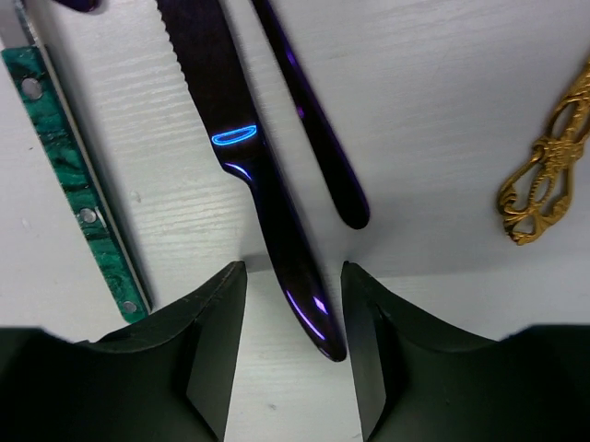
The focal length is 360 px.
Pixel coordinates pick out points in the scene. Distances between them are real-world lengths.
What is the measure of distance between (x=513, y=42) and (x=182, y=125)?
108 mm

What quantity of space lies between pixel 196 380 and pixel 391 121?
97mm

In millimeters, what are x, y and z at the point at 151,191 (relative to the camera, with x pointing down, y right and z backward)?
(-11, -54, -140)

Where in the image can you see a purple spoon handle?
(317, 138)

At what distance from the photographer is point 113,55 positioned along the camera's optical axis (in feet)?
0.39

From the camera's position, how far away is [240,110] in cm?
12.1

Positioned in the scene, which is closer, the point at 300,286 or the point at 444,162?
the point at 444,162

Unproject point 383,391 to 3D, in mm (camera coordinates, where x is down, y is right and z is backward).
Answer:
(36, 19, -76)

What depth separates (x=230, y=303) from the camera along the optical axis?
117mm

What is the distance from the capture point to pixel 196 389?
0.261ft

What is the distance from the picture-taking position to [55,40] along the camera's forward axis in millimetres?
117

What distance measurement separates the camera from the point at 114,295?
6.12 inches

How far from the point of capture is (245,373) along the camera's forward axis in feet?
0.60

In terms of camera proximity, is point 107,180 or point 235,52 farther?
point 107,180

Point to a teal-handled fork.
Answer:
(69, 176)

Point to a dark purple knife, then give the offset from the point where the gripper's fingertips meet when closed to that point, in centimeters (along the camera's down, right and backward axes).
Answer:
[249, 157], offset (-4.3, -1.5, 2.1)

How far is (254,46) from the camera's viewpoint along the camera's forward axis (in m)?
0.11

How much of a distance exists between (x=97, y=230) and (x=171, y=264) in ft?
0.10

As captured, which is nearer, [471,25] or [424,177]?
[471,25]

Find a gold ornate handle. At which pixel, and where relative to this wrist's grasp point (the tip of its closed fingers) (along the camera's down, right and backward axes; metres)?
(545, 176), offset (-0.036, 0.087, 0.026)

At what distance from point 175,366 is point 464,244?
4.57 inches
